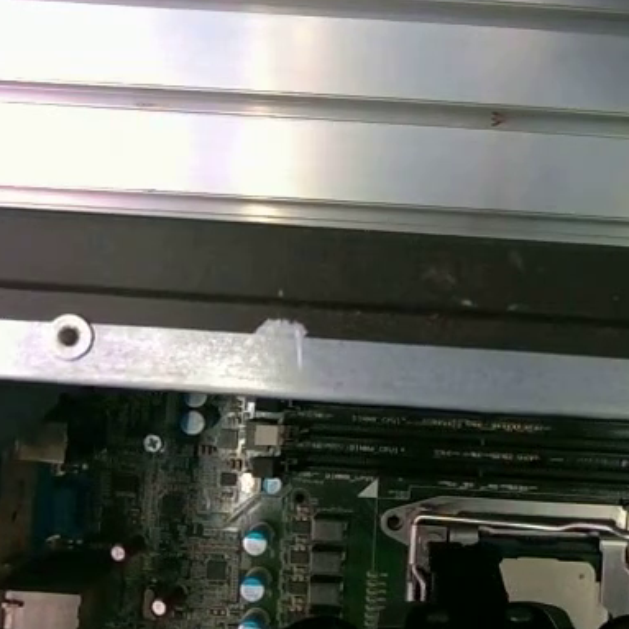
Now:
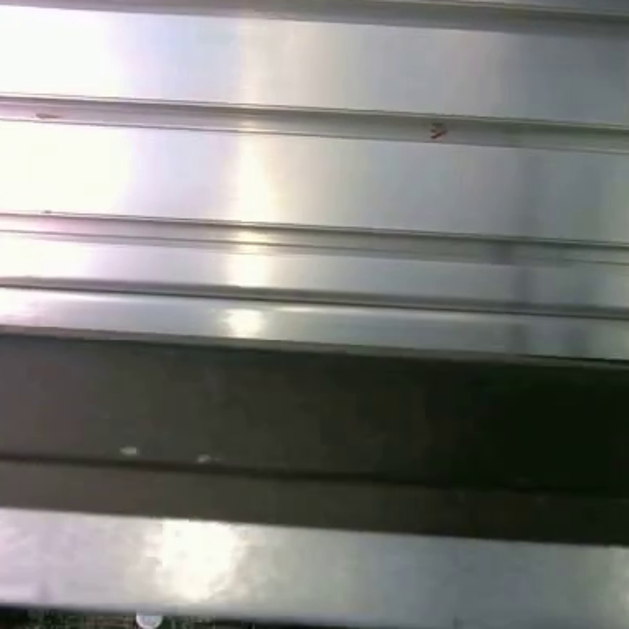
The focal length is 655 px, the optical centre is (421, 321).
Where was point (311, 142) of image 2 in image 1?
[384, 128]
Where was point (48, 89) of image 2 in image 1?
[148, 79]
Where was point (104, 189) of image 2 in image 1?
[197, 170]
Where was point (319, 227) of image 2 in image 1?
[391, 205]
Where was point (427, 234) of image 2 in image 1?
[489, 212]
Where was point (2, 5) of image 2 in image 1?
[107, 4]
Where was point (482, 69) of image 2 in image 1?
[538, 64]
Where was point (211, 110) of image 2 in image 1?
[294, 99]
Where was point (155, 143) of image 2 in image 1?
[243, 129]
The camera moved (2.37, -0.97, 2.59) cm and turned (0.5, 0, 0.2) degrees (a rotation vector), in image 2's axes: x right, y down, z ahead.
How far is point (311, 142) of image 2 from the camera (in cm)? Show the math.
Match in image 1: (384, 128)
Lens distortion: small
Corrected for the turn = (384, 128) rotated by (-0.5, 0, -0.2) degrees = (383, 134)
Shift in x = 383 - 311 = 72 px
Pixels from centre = 383 - 421 = -38 px
Depth = (focal length * move right - pixels from centre * move ahead) / shift = (655 * 2.37 - (-38) * 2.59) / 72 = (1552.35 - (-98.42)) / 72 = 1650.77 / 72 = 22.9 cm
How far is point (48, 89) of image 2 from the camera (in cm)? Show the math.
Match in image 1: (148, 79)
Lens distortion: small
Corrected for the turn = (148, 79) rotated by (-0.5, 0, -0.2) degrees = (148, 86)
Shift in x = 148 - 48 = 100 px
Pixels from centre = 148 - 421 = -273 px
Depth = (focal length * move right - pixels from centre * move ahead) / shift = (655 * 2.37 - (-273) * 2.59) / 100 = (1552.35 - (-707.07)) / 100 = 2259.42 / 100 = 22.6 cm
